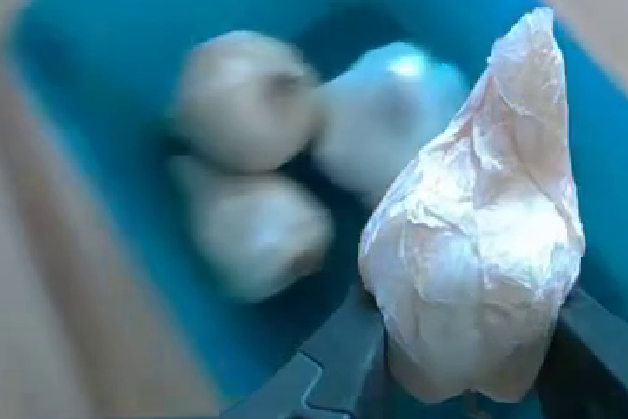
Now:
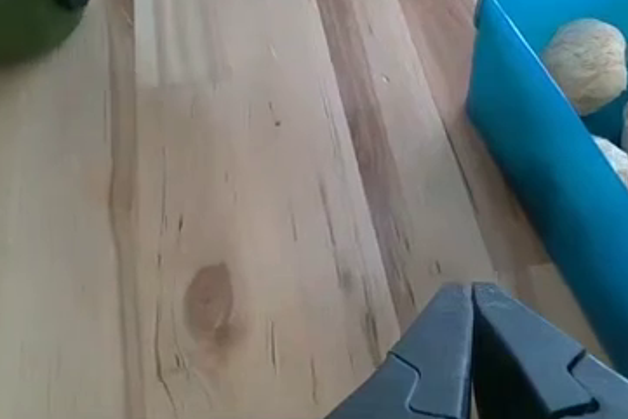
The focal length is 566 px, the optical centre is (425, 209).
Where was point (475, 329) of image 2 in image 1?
on the gripper
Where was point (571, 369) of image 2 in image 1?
on the gripper
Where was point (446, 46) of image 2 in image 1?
hidden
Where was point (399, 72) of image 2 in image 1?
hidden
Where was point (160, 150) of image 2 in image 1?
out of view
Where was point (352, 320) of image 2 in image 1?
out of view
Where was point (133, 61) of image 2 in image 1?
out of view
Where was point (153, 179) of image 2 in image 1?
out of view
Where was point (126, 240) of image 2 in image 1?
out of view
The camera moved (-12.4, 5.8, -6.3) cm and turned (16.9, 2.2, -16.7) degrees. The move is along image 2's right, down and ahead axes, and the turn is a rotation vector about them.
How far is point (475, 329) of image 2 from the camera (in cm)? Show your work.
In image 1: it moves with the camera, so can't triangulate
Depth ≈ 8.5 cm
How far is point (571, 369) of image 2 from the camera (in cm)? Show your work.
In image 1: it moves with the camera, so can't triangulate
Depth ≈ 6.9 cm
